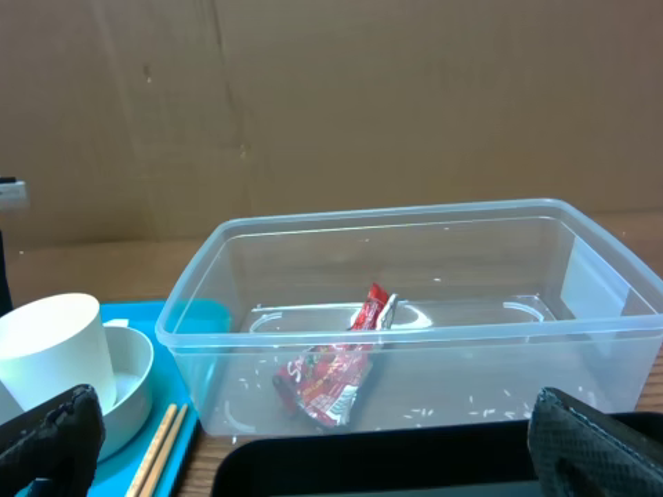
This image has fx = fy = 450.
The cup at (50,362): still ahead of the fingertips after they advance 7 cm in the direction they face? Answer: Yes.
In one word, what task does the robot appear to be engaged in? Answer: Tidying
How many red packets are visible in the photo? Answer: There is one red packet.
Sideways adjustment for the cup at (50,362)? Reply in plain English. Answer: 17.2 cm to the left to line up with the cup at (50,362).
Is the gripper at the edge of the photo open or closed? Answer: It is open.
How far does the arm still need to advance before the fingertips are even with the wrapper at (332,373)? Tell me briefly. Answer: About 15.4 cm.
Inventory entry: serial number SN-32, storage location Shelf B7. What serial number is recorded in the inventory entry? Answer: SN-32
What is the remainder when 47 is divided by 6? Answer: Five
